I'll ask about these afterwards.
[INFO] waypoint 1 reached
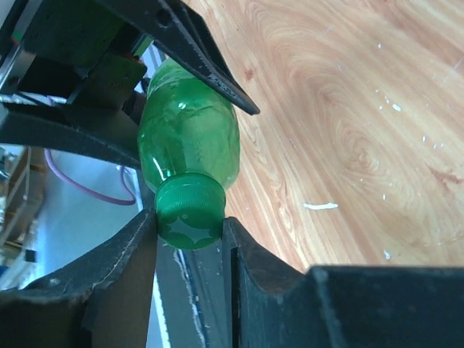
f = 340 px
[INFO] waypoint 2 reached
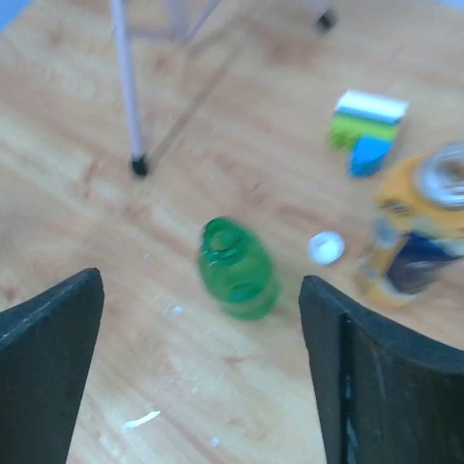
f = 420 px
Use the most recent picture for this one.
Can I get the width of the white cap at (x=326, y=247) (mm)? 34 millimeters.
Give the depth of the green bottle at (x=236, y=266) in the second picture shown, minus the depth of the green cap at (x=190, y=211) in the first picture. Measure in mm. 148 millimeters.
